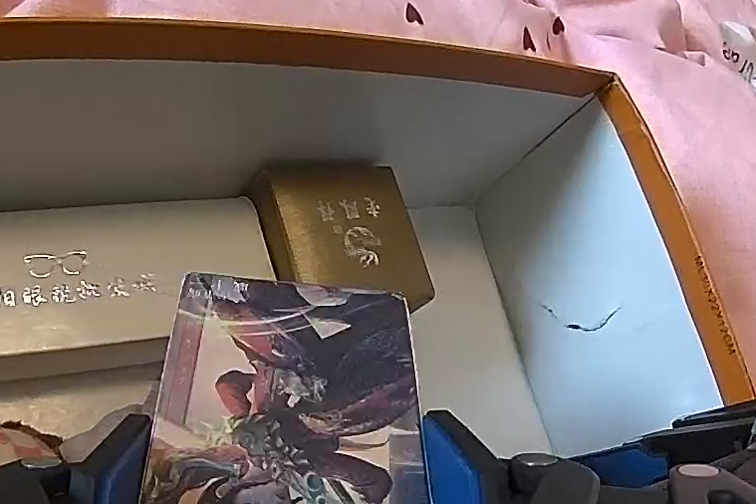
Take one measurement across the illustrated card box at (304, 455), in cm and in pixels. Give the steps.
True span ≈ 4.9 cm
Edges: (150, 453), (422, 458)
Span in pixels = sqrt((422 - 150)^2 + (458 - 453)^2) = 272 px
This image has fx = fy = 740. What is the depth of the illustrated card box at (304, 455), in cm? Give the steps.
Distance from the camera = focal length * true span / span in pixels = 740 * 4.9 / 272 = 13.3 cm
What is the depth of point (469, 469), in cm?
11.1
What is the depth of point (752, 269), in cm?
34.0
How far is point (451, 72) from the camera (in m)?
0.25
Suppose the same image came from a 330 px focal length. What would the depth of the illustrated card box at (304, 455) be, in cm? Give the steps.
Distance from the camera = focal length * true span / span in pixels = 330 * 4.9 / 272 = 5.9 cm
